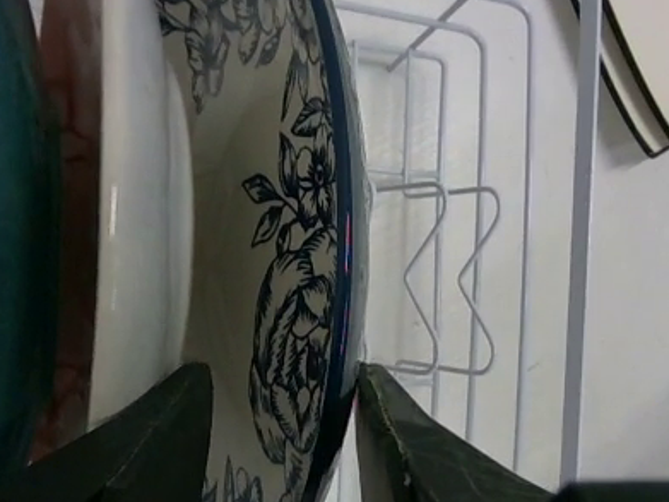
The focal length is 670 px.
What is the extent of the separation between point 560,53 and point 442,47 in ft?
0.25

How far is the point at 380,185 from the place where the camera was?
351mm

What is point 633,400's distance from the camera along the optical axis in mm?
411

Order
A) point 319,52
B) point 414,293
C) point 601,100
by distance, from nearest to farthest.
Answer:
point 319,52 < point 414,293 < point 601,100

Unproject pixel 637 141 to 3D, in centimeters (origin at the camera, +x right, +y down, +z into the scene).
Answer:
(17.3, -6.2, 39.4)

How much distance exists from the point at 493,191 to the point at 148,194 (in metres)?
0.25

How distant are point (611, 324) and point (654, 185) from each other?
3.48 inches

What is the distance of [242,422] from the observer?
0.15 meters

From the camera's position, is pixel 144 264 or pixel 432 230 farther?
pixel 432 230

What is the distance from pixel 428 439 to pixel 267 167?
0.254 feet

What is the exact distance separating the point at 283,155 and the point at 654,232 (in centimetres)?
33.9

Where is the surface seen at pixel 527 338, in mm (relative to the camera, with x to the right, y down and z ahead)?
(109, 50, 381)

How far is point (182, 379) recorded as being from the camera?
0.13 m

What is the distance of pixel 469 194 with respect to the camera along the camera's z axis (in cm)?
37.1

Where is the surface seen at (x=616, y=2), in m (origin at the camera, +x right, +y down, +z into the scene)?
(0.162, -0.142, 0.404)

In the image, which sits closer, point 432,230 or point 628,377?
point 432,230

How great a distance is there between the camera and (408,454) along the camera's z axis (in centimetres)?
9.0

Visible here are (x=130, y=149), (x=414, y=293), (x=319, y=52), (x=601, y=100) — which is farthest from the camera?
(x=601, y=100)

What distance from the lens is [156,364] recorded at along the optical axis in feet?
0.42

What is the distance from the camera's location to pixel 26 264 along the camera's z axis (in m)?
0.13

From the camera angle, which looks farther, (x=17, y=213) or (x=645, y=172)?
(x=645, y=172)

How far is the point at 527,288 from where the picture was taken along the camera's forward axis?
0.35 metres

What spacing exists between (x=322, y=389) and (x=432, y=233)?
23.8 cm
